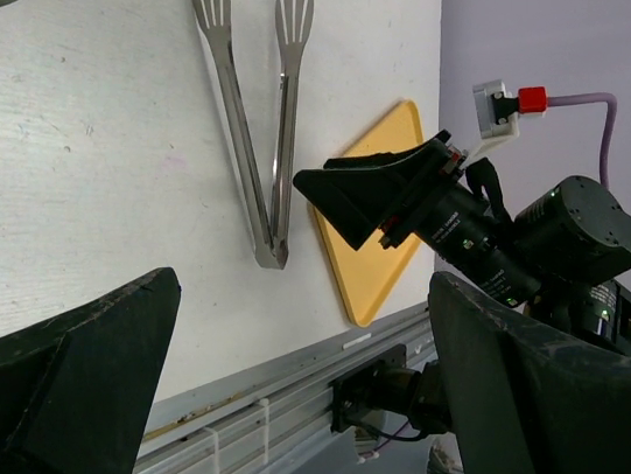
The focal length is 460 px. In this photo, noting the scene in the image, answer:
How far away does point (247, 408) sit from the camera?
455 millimetres

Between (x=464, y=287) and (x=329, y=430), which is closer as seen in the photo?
(x=464, y=287)

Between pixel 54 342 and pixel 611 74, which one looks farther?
pixel 611 74

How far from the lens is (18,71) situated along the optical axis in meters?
0.266

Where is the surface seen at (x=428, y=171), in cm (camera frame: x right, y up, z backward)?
(8.1, 4.7, -32.7)

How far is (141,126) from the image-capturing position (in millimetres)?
335

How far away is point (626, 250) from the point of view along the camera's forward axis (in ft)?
0.988

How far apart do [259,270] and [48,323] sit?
0.353 m

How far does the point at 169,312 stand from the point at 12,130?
0.652ft

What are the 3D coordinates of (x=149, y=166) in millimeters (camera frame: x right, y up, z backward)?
(-124, 53, -343)

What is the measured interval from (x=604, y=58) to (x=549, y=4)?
13.3cm

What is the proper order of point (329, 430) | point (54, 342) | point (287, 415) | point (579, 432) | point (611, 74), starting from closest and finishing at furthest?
point (579, 432), point (54, 342), point (287, 415), point (329, 430), point (611, 74)

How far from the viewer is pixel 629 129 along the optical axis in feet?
2.321

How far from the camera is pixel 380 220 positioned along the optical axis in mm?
352

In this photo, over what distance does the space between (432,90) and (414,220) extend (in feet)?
1.683

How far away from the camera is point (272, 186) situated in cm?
45.8

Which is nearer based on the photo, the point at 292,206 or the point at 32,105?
the point at 32,105

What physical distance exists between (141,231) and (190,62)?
143mm

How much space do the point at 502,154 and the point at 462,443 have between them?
2.560ft

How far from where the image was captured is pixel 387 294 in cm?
65.5

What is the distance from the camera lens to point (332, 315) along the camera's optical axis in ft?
1.847

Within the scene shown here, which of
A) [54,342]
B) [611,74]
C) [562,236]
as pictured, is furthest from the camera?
[611,74]

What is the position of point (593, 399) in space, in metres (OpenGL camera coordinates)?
(0.037, -0.022, -0.061)
